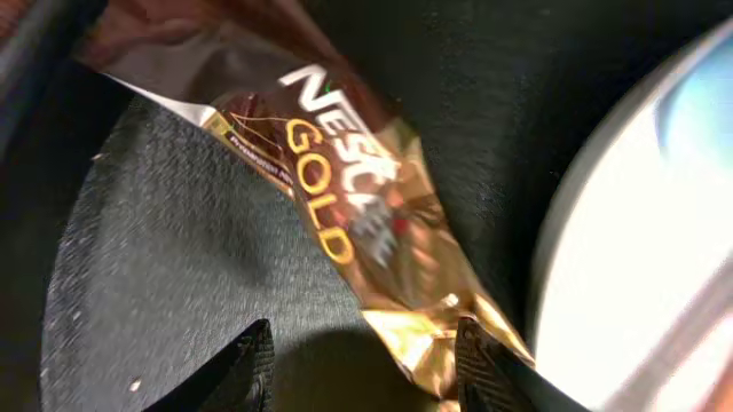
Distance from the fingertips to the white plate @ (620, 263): 4 in.
